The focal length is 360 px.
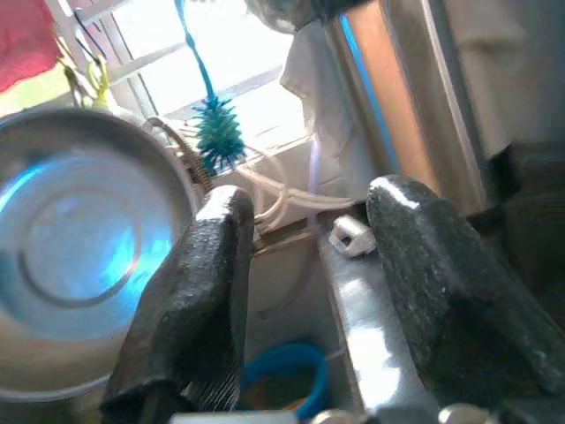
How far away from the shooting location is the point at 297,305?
22.60 inches

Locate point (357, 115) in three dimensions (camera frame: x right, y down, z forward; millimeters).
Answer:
(77, -91, 355)

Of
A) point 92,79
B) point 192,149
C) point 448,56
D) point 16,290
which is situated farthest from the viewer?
point 92,79

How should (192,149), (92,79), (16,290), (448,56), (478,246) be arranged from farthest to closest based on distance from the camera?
(92,79) > (192,149) > (448,56) > (16,290) > (478,246)

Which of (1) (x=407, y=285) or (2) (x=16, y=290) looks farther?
(2) (x=16, y=290)

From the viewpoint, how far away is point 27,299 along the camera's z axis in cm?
23.5

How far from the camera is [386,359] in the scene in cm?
21.8

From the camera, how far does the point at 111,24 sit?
0.60 metres

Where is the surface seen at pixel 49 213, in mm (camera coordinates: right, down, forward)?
(-170, 6, 256)

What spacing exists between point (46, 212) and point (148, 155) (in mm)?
85

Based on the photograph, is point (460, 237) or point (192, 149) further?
point (192, 149)

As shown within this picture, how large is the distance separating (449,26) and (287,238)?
0.36 meters

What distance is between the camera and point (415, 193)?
0.252 feet

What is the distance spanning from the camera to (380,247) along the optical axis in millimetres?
94

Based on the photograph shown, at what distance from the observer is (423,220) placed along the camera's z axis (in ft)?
0.22

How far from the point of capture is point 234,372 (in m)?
0.07

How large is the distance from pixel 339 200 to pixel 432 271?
0.47m

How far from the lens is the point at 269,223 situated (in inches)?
16.55

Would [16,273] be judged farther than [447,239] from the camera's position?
Yes

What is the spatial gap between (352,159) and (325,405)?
337 millimetres

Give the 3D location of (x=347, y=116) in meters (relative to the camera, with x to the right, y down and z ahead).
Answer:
(0.078, -0.106, 0.420)

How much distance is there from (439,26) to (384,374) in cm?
28.6

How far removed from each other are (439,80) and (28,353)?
0.37 metres
